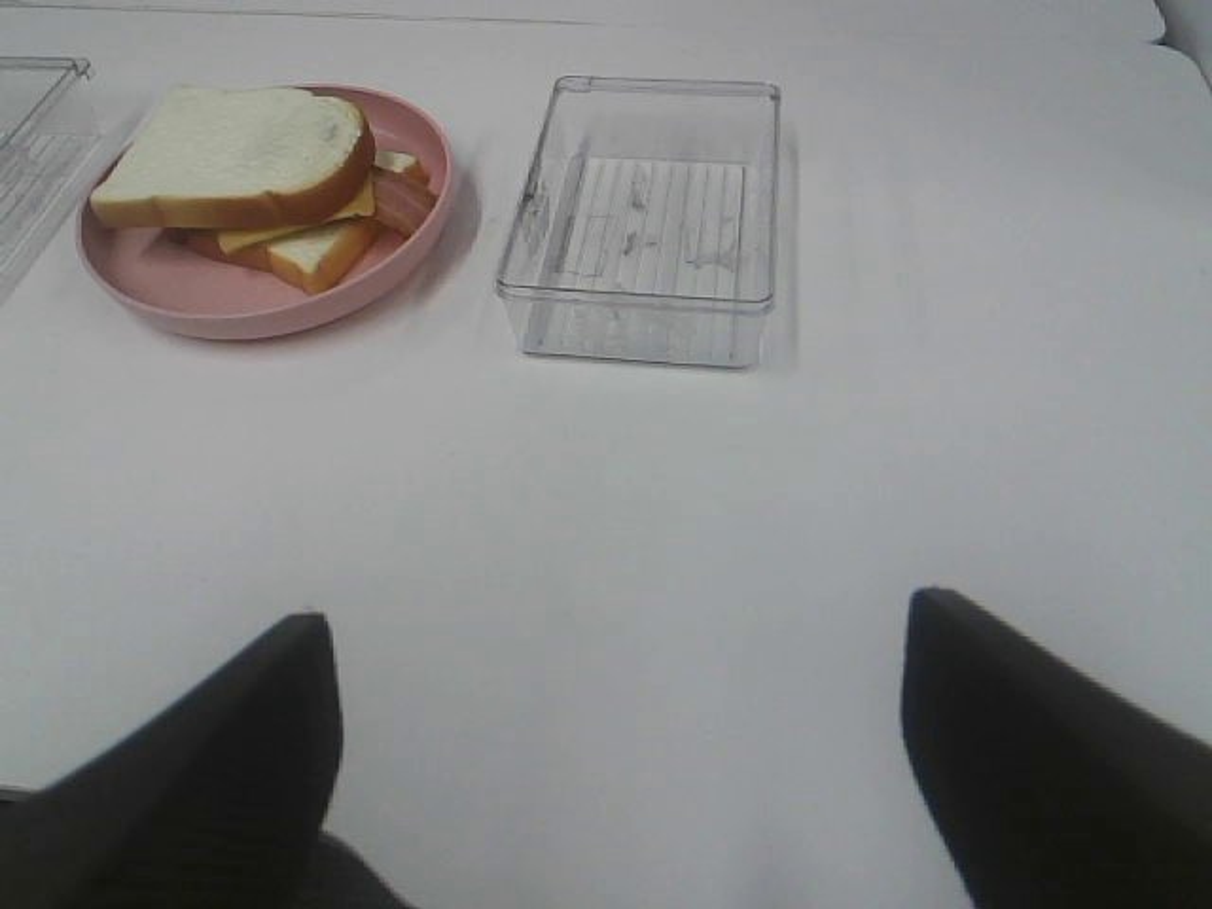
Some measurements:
Q1. Give the depth of the plate relative to the camera. In centimeters, please. Digits only.
A1. 51.3

Q2. Give the depth of the bread @ x=254, y=160 relative to the camera. In centimeters, please. Digits only.
A2. 50.5

Q3. Check whether the bread @ x=254, y=160 measures more than 6 cm from side to side. Return a boolean.
A3. True

